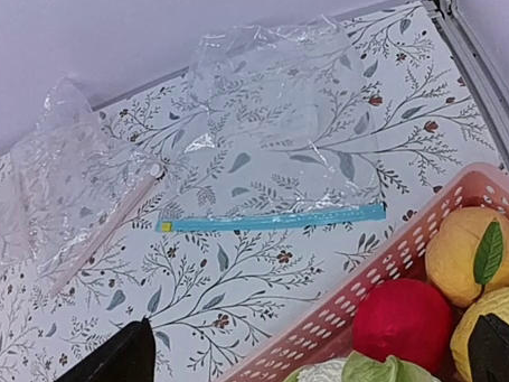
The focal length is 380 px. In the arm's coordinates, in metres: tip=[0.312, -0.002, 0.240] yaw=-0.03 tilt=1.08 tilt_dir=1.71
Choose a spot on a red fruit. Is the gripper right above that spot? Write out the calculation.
Red fruit: at (401, 319)
Going straight down, the gripper lands at: (379, 361)
Offset right in the picture ≈ 0.013 m
Offset up in the picture ≈ 0.027 m
Picture right, in the arm's axes = (cos(yaw), sin(yaw)) = (cos(-0.03), sin(-0.03)) = (1.000, -0.030)
Picture up, in the arm's axes = (-sin(yaw), cos(yaw)) = (0.030, 1.000)
Move = offset right × picture right + offset up × picture up = 0.013 × (1.000, -0.030) + 0.027 × (0.030, 1.000) = (0.014, 0.027) m
Goal = tip + move = (0.312, -0.002) + (0.014, 0.027) = (0.326, 0.025) m
Distance to move = √(0.014² + 0.027²) = 0.030 m
Lined up (within 0.02 m)? 0.030 ≥ 0.02, so no
